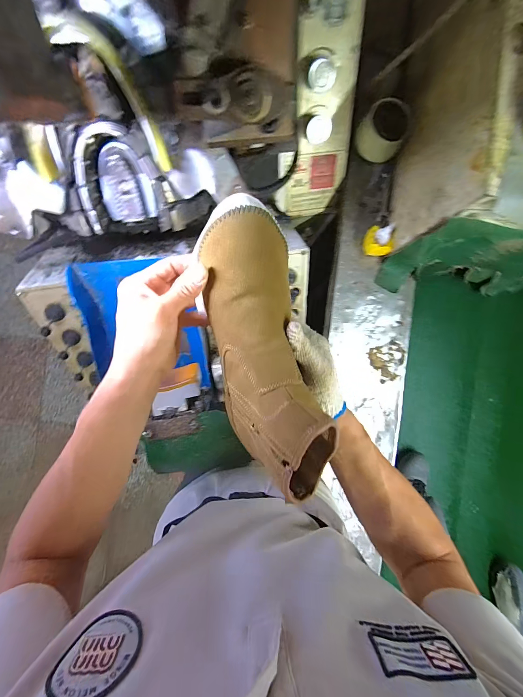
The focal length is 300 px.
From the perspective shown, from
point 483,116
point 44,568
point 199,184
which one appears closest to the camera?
point 44,568

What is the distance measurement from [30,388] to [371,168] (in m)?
1.64

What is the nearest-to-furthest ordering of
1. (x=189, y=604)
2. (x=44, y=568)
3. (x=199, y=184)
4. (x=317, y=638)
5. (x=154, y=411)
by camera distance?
(x=317, y=638)
(x=189, y=604)
(x=44, y=568)
(x=199, y=184)
(x=154, y=411)

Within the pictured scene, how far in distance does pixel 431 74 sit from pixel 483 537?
4.129ft

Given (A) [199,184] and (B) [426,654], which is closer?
(B) [426,654]

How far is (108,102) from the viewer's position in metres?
0.35

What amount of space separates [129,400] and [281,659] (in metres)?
0.23

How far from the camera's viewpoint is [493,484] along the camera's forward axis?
0.93 m

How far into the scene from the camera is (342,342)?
2.765 feet

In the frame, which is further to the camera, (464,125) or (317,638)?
(464,125)

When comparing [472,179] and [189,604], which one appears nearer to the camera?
[189,604]

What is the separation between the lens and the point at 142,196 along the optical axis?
45.3cm

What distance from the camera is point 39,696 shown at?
188mm

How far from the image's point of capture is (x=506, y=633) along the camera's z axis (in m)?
0.26

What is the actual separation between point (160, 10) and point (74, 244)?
0.64 meters

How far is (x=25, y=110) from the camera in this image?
0.18 m

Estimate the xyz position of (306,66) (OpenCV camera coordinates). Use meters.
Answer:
(0.101, -0.633, 0.670)

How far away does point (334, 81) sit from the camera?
0.69 m

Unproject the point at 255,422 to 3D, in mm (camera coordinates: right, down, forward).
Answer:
(-6, 76, 308)

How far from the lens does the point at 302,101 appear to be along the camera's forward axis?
70.2 cm

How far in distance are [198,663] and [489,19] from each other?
0.98 meters

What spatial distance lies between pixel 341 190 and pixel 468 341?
1.955 ft

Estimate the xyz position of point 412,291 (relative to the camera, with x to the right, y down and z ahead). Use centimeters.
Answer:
(42.5, -16.0, 84.2)
